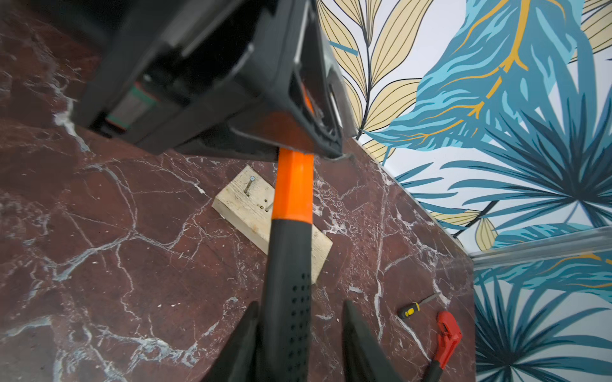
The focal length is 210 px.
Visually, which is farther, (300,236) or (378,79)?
(378,79)

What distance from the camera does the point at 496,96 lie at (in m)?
0.454

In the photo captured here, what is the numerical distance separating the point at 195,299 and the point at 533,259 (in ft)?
2.719

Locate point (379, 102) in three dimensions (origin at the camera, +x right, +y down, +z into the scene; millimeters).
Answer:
(208, -212, 569)

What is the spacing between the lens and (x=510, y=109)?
0.455 meters

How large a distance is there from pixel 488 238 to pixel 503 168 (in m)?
0.235

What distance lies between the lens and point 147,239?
11.64 inches

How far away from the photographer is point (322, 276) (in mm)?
401

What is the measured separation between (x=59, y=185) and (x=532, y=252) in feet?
3.283

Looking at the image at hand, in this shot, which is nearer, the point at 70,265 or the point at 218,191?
the point at 70,265

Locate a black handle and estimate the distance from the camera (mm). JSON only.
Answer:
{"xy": [290, 281], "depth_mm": 82}

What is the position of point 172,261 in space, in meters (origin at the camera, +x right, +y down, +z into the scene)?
(-0.178, 0.095, 0.299)

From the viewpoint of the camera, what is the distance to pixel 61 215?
26.4 centimetres

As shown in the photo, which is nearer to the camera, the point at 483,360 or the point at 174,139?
the point at 174,139

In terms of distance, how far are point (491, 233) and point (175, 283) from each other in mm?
811

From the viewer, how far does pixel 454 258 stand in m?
0.624

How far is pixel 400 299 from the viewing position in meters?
0.469

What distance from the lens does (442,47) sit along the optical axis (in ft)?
1.470
